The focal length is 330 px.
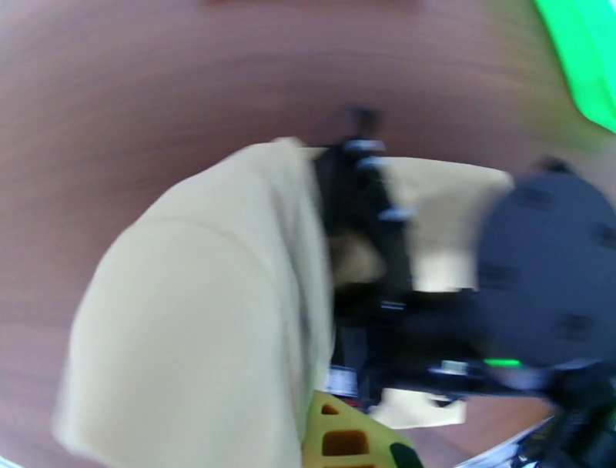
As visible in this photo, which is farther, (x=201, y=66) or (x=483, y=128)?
(x=483, y=128)

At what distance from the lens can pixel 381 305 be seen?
157 millimetres

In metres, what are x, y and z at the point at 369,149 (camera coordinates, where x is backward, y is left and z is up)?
(-0.177, -0.044, 0.053)

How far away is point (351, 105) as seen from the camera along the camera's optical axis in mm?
238

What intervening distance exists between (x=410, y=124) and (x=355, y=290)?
15.8cm

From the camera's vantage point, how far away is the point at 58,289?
0.22 meters

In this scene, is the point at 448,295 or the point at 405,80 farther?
the point at 405,80

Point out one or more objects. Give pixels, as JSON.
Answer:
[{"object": "tan cloth", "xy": [208, 308]}]

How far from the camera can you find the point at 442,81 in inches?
9.59

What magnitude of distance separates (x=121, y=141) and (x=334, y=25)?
0.675ft

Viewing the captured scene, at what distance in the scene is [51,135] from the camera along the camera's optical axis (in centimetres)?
21.6

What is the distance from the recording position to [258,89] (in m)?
0.23

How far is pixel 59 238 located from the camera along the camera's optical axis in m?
0.22

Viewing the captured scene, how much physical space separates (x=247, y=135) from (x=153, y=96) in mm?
88

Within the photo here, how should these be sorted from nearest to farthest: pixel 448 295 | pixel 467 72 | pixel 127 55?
1. pixel 448 295
2. pixel 127 55
3. pixel 467 72

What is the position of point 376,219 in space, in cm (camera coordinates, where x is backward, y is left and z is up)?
(-16.7, -4.3, 1.2)

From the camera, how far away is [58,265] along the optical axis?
0.731 ft

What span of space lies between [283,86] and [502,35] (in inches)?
10.93
